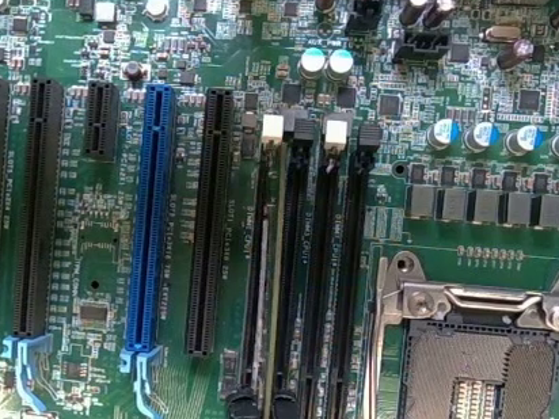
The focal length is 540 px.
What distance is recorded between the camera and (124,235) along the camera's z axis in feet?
0.61

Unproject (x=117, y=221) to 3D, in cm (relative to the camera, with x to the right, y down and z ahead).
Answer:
(-5.8, 0.4, 18.5)

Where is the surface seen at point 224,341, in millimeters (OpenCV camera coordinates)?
(-19, 46, 183)

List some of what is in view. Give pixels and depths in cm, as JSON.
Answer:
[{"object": "open processor socket", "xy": [478, 388], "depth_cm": 18.3}, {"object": "ram", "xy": [261, 269], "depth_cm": 18.3}]

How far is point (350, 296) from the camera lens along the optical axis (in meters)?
0.18

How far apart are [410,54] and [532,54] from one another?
3.8cm

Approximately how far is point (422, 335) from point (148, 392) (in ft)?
0.31

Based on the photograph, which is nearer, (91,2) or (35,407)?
(35,407)

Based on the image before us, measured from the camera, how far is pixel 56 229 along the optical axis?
18.4cm

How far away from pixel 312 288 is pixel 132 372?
0.07 meters

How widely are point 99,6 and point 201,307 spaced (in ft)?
0.37

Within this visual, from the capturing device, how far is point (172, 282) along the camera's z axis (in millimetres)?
184

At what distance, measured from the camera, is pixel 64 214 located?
18.5 cm

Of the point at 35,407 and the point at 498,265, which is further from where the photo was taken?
the point at 498,265

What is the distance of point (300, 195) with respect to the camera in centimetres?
18.3

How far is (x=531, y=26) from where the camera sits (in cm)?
19.4

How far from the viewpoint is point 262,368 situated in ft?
0.59
